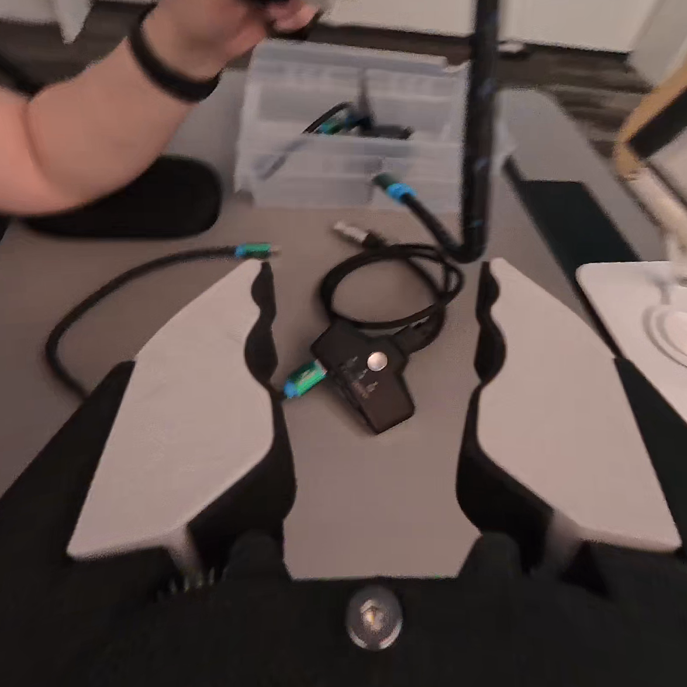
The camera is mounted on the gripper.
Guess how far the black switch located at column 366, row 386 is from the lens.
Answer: About 38.1cm from the camera.
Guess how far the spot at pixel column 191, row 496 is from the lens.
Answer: About 7.2cm from the camera.
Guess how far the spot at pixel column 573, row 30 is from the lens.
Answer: About 272.1cm from the camera.
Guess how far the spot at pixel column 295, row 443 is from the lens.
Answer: About 37.8cm from the camera.
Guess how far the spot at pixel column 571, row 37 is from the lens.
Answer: About 275.0cm from the camera.
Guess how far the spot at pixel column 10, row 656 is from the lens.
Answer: About 5.8cm from the camera.
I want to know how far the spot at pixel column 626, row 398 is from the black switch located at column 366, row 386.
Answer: 30.3cm or so.
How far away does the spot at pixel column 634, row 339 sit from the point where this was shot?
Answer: About 46.3cm from the camera.
